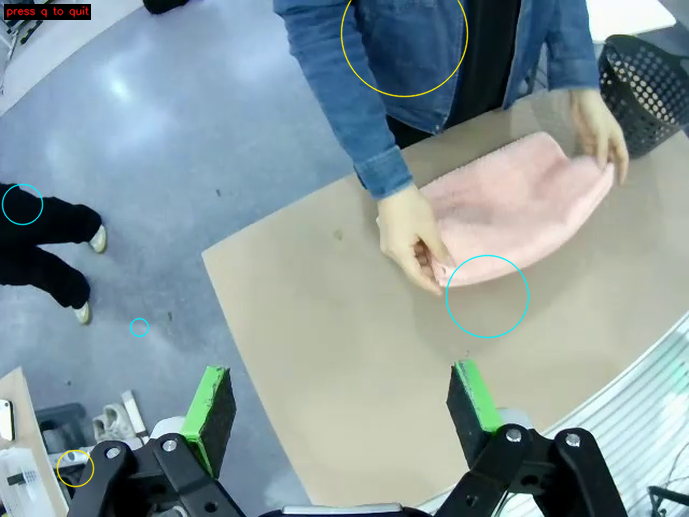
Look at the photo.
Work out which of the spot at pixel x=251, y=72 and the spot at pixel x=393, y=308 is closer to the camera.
the spot at pixel x=393, y=308
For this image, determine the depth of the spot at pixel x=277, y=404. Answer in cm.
approximately 65.3 centimeters
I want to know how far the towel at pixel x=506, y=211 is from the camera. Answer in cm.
approximately 65.9 centimeters
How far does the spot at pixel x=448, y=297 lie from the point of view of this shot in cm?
approximately 67.0 centimeters
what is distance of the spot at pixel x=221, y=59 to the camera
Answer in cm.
approximately 202.8 centimeters
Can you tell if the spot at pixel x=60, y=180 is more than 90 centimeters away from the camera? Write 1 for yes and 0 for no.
1
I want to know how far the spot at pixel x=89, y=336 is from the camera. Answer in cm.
approximately 167.6 centimeters
